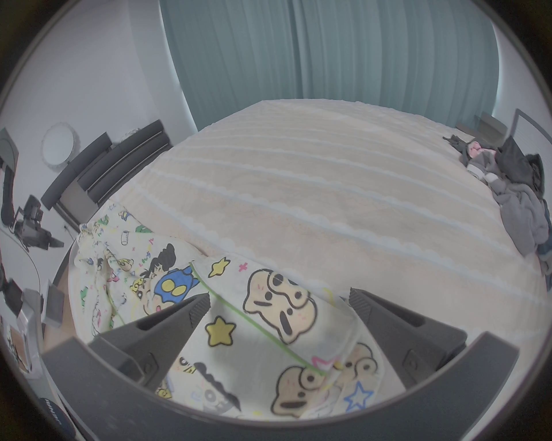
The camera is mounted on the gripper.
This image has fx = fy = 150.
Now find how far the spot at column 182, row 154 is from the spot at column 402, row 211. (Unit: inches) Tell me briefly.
About 23.2 inches.
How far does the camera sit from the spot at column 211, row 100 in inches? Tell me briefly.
Approximately 56.7 inches.
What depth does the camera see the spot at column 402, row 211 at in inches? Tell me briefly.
Its depth is about 6.5 inches.
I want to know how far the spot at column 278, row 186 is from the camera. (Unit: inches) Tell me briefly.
9.0 inches or so.
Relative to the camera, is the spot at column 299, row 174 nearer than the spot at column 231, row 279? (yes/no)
No.
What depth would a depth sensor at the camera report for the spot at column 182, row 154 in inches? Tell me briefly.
16.8 inches, roughly.
